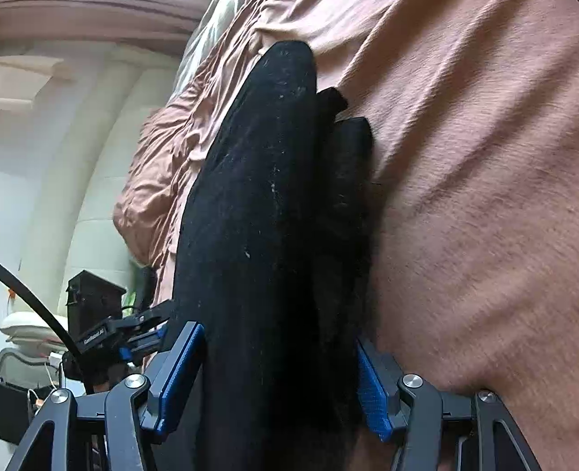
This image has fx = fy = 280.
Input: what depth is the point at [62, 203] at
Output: About 116.4 centimeters.
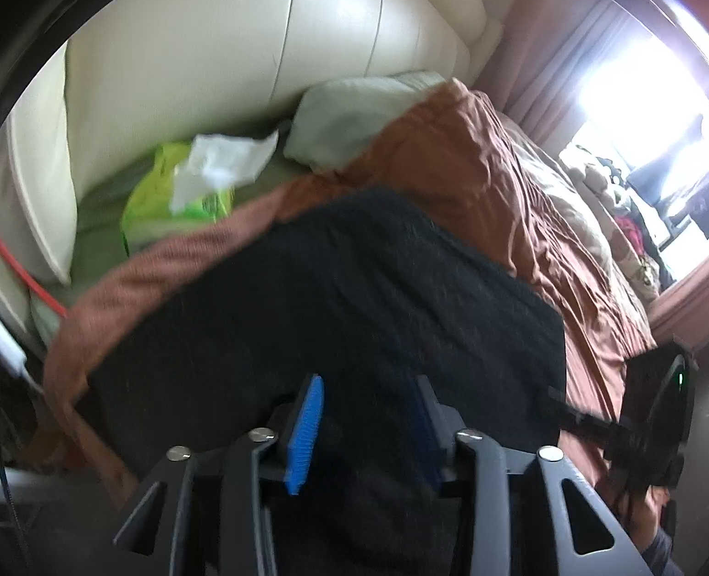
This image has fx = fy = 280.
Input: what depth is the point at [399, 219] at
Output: About 22.6 centimeters.
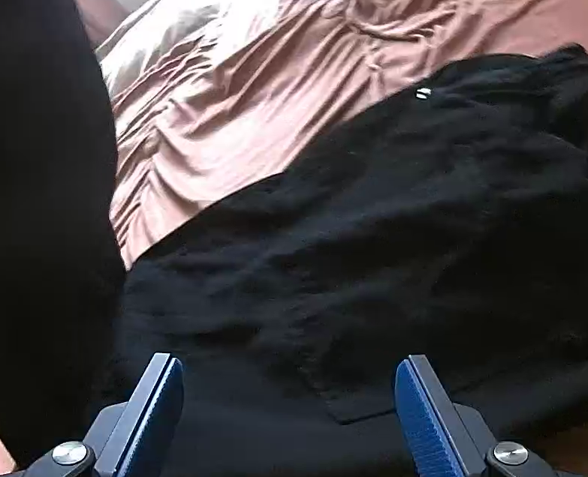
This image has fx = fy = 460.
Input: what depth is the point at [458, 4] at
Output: About 42.4 centimeters.
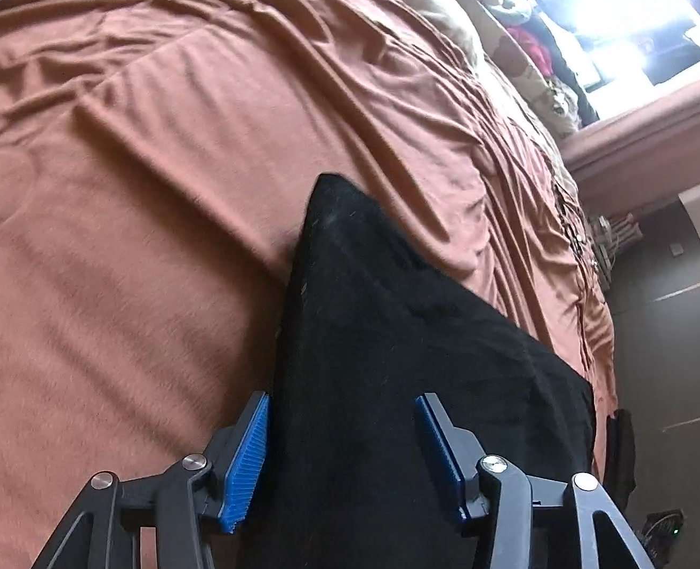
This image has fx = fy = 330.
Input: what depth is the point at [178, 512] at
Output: About 5.2 centimeters.
